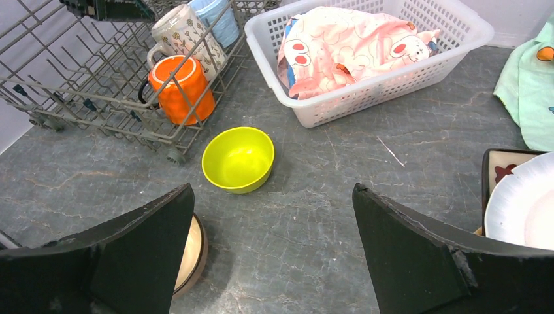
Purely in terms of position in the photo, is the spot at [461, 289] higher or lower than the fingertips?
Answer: Lower
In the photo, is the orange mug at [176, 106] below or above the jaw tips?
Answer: Above
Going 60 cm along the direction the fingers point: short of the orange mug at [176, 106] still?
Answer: No
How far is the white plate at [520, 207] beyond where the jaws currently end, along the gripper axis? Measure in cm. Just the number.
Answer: 5.1
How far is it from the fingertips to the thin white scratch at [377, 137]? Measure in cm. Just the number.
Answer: 36.9
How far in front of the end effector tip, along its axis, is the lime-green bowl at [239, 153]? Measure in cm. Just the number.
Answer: 22.8
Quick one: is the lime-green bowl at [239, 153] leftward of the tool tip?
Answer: Yes
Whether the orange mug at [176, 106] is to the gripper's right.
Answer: No
